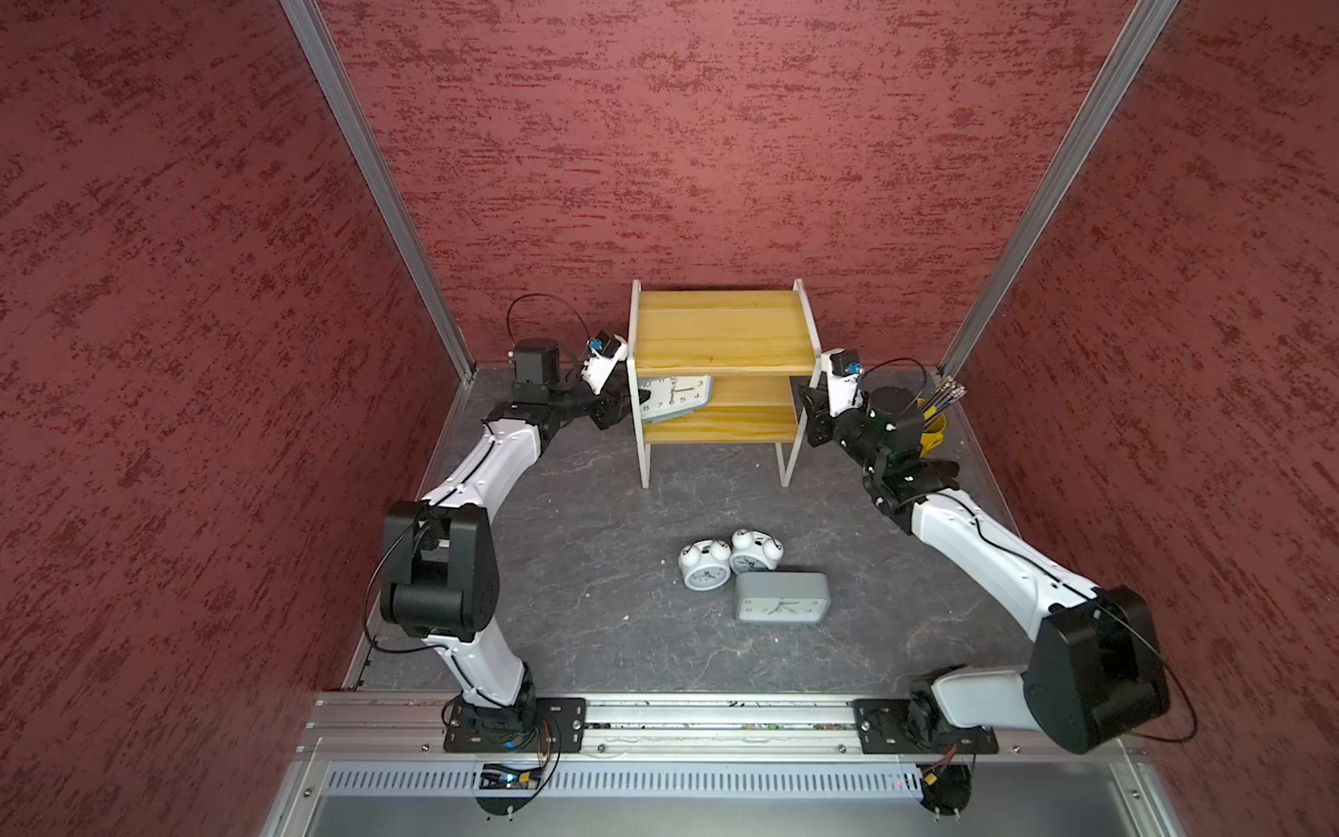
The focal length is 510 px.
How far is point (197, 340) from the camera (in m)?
0.579
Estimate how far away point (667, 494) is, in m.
1.016
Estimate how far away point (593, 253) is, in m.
1.021
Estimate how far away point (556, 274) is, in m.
1.063
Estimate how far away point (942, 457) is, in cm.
105.9
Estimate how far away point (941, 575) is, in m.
0.912
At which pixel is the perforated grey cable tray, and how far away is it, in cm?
(896, 778), 72.0 cm
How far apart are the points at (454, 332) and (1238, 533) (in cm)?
136.8
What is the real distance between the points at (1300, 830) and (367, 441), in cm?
134.6
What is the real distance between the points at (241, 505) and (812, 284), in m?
1.024
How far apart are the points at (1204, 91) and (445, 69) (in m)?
1.060
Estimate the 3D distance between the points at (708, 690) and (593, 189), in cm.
87.8
